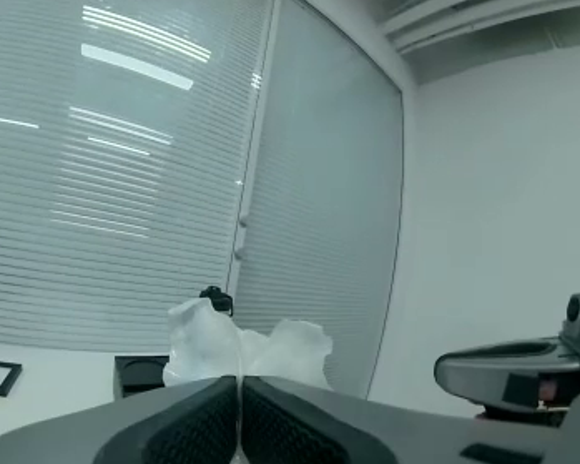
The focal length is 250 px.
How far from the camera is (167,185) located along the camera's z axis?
0.62 metres

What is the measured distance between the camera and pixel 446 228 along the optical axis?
1390 mm

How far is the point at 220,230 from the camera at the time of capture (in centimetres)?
73.4

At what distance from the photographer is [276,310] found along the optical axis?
88.0 centimetres

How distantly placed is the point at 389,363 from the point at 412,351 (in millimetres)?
152

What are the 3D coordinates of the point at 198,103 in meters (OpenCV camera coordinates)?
(-0.262, -0.396, 0.688)

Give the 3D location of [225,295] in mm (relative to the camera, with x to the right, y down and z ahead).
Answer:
(-173, 172, 647)

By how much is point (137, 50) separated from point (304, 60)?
71.1 centimetres

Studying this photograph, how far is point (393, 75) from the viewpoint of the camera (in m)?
1.55

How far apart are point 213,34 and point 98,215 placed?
71.6 centimetres

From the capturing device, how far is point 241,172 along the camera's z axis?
78.8 centimetres

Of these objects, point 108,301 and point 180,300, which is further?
point 180,300

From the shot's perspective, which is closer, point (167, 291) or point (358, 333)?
point (167, 291)

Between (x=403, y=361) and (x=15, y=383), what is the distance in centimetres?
162.7

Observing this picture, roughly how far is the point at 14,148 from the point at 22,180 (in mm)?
83

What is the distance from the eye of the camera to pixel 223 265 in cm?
73.9

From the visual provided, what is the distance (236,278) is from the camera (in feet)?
2.47

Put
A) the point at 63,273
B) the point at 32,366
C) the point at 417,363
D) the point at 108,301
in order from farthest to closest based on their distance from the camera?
1. the point at 417,363
2. the point at 108,301
3. the point at 63,273
4. the point at 32,366

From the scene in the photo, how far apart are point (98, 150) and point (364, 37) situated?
1.61 metres

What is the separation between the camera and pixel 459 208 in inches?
54.03

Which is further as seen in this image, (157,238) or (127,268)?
(157,238)

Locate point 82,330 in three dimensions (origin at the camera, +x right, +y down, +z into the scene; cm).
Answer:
(-50.5, 24.1, 45.6)

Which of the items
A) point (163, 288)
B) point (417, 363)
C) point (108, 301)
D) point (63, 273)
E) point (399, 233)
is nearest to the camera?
point (63, 273)
